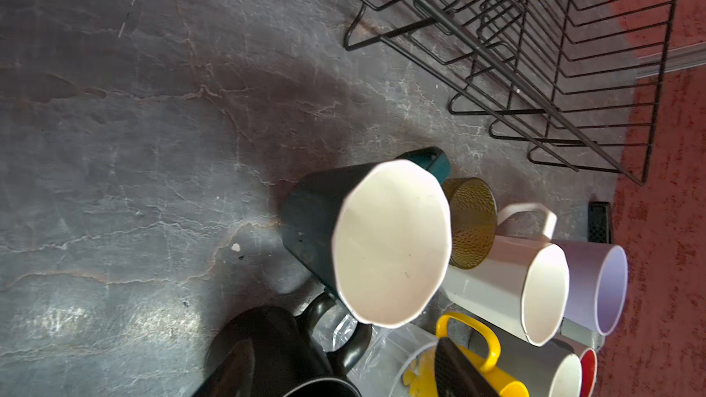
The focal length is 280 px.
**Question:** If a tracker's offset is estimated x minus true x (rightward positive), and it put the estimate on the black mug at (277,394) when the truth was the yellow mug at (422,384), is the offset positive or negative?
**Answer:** negative

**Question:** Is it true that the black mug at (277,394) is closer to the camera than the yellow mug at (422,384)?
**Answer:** yes

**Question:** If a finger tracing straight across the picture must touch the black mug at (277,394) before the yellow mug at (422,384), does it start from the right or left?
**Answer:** left

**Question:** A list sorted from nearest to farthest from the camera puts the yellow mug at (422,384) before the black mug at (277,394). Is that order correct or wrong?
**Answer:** wrong

